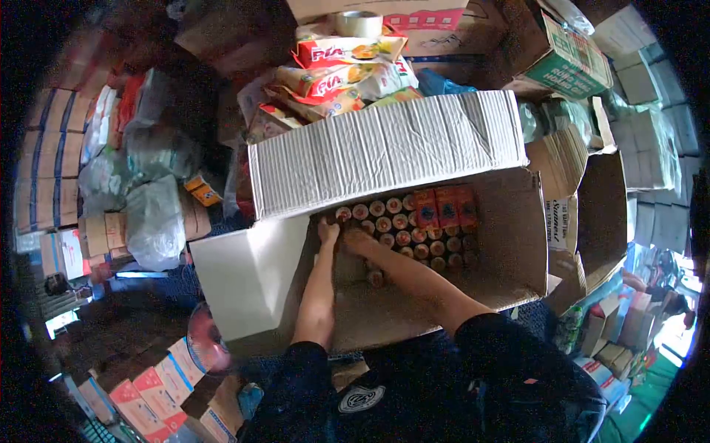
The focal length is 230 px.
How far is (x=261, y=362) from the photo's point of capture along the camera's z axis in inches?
13.05

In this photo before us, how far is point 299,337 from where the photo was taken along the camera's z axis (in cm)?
33.9

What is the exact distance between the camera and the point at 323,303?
1.321 ft

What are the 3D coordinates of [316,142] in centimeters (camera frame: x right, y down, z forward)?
(-6.7, -12.5, 32.9)

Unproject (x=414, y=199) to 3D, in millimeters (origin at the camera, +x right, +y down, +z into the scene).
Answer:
(158, -71, 650)

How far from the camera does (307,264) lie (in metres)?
0.522

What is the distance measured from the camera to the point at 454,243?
0.664 m

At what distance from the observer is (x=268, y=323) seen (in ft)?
1.192

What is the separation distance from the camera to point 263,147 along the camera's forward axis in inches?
13.41

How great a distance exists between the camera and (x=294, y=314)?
1.248 ft

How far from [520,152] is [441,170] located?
0.159m

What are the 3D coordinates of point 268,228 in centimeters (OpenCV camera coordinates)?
(-15.6, 0.7, 36.6)

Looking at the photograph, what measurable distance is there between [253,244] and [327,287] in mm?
175

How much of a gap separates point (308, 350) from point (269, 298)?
11.7cm

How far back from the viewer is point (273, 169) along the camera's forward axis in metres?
0.342
